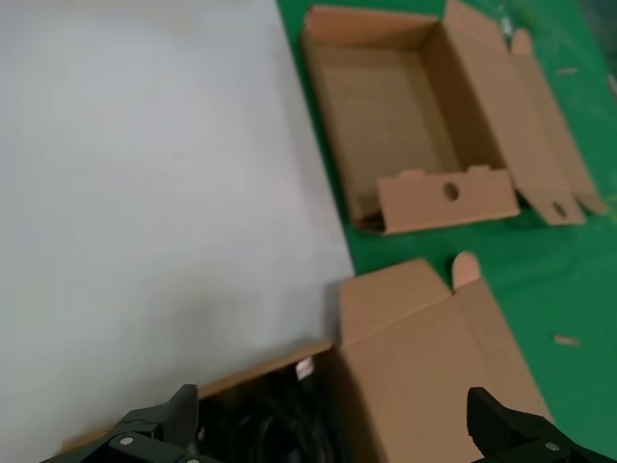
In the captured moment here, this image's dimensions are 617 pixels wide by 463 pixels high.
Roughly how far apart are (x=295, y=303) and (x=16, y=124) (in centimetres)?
27.1

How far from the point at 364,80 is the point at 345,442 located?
0.388m

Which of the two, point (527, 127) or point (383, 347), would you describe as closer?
point (383, 347)

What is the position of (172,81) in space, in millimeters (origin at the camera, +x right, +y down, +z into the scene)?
(-134, -148, 364)

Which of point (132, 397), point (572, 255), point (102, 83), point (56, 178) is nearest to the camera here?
point (132, 397)

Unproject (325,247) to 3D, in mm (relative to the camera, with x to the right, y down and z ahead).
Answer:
(14, 13, 362)

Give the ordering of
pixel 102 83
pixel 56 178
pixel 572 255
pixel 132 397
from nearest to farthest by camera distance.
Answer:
1. pixel 132 397
2. pixel 56 178
3. pixel 102 83
4. pixel 572 255

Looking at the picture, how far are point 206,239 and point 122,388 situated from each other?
0.128 metres

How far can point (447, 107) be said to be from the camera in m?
0.474

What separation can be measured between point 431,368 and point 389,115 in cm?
28.9

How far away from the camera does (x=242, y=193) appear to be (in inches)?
13.76

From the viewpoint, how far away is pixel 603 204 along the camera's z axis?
1.723 ft

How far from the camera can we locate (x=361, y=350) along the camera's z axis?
29.1cm

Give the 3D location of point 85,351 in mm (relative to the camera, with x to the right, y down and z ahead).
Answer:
(-161, 84, 268)

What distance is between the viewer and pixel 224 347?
0.301 m

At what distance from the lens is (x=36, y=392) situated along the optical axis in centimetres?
25.1

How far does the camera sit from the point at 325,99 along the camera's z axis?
38.9cm

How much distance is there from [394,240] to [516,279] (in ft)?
0.529

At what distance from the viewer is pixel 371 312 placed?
317 millimetres

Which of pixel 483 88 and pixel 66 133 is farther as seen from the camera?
pixel 483 88

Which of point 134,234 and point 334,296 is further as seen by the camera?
point 334,296

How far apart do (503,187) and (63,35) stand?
45.4cm

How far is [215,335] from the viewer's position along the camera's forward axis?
0.302 meters
